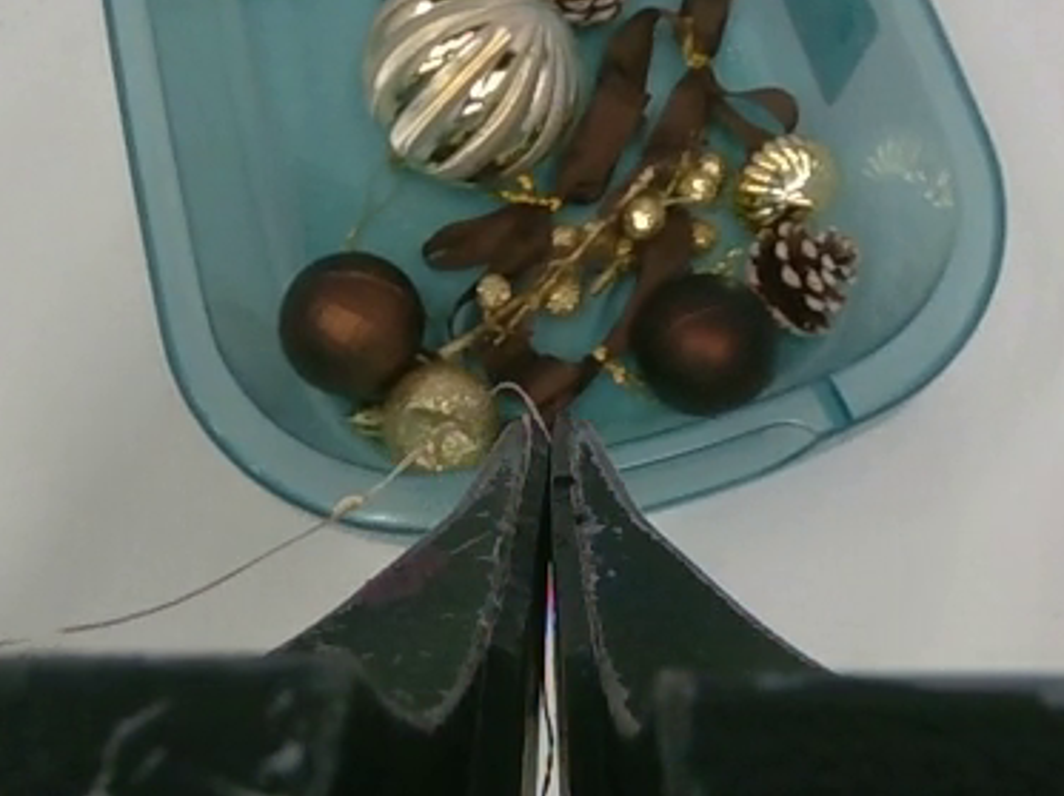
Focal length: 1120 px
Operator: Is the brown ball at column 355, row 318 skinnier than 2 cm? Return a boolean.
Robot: false
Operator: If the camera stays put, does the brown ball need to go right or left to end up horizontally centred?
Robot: right
